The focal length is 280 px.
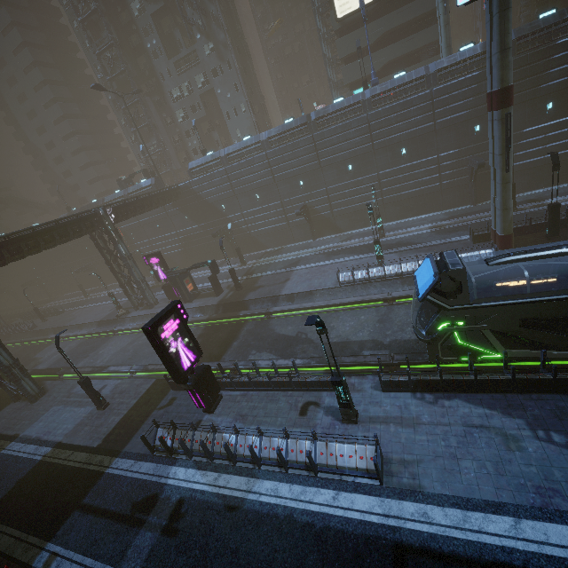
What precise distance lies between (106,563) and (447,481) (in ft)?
39.9

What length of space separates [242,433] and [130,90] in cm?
6074

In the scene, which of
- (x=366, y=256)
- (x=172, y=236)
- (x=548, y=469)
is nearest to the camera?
(x=548, y=469)

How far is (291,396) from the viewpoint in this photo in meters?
14.4

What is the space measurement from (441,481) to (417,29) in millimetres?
46679

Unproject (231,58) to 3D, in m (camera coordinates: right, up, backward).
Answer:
(-8.00, 34.22, -43.03)

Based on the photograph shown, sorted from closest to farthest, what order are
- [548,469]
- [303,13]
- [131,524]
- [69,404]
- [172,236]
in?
[548,469] < [131,524] < [69,404] < [172,236] < [303,13]

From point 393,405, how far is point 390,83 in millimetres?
30522

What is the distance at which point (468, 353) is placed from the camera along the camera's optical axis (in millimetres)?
11703

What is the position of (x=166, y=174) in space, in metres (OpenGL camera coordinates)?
(-23.02, 21.46, -55.59)

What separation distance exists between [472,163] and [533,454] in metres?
27.0

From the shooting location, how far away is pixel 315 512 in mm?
9477

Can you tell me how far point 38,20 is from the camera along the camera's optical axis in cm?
5412

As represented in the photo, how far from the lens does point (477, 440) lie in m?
9.86

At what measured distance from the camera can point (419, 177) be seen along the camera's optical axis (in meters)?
30.7

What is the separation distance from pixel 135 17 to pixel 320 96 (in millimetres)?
36514

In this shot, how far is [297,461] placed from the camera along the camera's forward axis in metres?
10.9

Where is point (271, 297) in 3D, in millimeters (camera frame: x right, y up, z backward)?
(-1179, -1260, -26016)

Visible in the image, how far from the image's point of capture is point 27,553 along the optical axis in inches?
449

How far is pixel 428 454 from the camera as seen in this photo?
9953 mm

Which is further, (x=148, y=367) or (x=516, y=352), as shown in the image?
(x=148, y=367)

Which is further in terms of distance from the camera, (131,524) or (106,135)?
(106,135)

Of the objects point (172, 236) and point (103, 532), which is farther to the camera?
point (172, 236)
